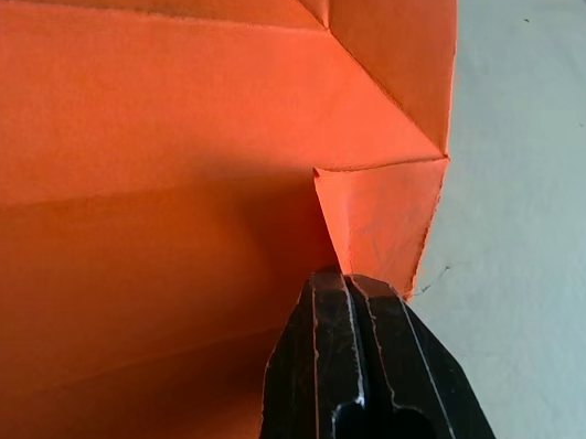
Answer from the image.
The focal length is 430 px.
Q: If I'm looking through this camera, how far away is the spot at 102,195?
A: approximately 0.098 meters
Q: What distance separates the spot at 363,171 from the camera?
A: approximately 0.120 meters
Q: The spot at 526,385 to the spot at 363,171, how far?
A: approximately 0.079 meters
Q: whether the spot at 409,75 is farther from the viewer than the spot at 482,39
A: no
Q: Is the spot at 376,200 nearer the camera than the spot at 585,308 is?
A: yes
